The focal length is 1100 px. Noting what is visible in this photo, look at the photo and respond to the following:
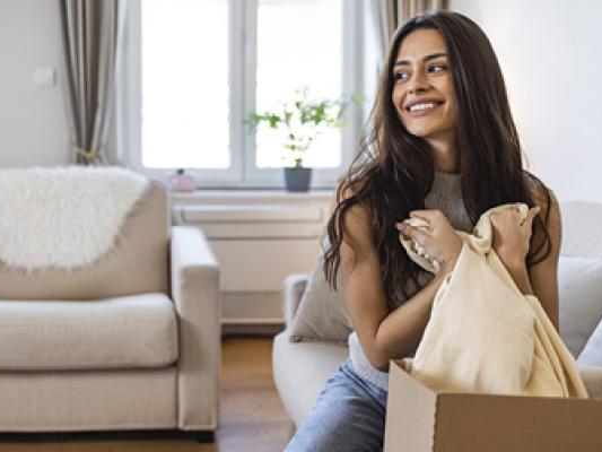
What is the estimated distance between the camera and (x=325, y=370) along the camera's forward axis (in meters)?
2.73

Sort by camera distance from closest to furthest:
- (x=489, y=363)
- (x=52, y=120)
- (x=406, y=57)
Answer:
(x=489, y=363), (x=406, y=57), (x=52, y=120)

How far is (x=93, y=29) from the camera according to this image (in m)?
5.19

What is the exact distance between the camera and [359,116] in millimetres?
5710

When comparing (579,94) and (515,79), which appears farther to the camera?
(515,79)

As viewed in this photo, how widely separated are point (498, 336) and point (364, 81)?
4370 millimetres

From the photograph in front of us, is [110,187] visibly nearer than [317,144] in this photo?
Yes

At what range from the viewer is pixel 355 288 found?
181 centimetres

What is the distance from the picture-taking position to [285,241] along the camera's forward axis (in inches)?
206

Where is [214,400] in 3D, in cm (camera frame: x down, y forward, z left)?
(57, 357, 28)

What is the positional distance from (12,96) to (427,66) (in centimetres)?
379

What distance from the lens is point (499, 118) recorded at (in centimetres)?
185

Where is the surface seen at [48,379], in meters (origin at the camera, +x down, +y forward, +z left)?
(0.49, 3.47, 0.80)

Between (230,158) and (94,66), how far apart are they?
0.85 metres

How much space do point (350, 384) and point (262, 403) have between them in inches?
85.1

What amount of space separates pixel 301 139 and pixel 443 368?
4.11 m

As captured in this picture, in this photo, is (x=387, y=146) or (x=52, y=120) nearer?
(x=387, y=146)

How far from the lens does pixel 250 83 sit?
5.54 metres

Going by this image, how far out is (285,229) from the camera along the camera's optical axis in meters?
5.23

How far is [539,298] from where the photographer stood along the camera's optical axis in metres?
1.83

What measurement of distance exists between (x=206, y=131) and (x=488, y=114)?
150 inches

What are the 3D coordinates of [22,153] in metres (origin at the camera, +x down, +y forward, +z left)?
(-0.35, 5.27, 1.34)

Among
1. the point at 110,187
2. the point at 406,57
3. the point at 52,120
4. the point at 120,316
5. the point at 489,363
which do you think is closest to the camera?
the point at 489,363
